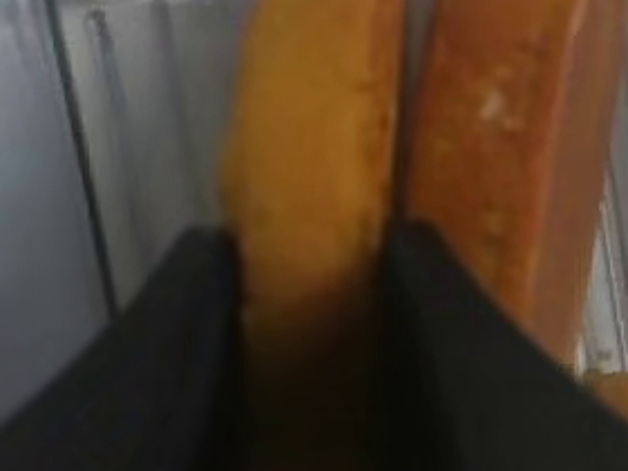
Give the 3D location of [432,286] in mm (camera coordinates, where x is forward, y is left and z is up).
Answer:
(103, -11, -5)

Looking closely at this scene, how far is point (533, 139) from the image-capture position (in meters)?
0.127

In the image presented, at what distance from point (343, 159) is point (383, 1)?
2.0 centimetres

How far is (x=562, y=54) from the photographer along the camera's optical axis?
0.128 m

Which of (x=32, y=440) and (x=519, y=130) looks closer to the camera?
(x=32, y=440)

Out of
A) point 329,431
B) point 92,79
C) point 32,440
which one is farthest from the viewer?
point 92,79

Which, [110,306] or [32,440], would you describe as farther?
[110,306]

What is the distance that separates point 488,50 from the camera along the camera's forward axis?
0.128 meters

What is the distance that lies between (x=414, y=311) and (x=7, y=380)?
114 mm

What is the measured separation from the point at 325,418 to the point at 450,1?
5.2 centimetres

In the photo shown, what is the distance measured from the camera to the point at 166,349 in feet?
0.298

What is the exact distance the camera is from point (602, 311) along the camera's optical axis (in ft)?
0.777

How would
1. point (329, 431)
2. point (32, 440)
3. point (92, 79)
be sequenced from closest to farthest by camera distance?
point (32, 440) < point (329, 431) < point (92, 79)

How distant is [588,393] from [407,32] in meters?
0.055

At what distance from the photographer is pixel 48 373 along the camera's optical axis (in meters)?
0.195

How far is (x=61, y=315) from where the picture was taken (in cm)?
19.4

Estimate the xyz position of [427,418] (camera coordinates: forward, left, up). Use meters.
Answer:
(0.091, -0.009, -0.015)

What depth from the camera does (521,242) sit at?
5.01 inches

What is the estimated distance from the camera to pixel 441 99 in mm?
128

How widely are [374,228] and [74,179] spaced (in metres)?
0.092

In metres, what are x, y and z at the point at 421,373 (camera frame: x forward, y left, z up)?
(0.093, -0.009, -0.011)

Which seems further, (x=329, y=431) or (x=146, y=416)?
(x=329, y=431)
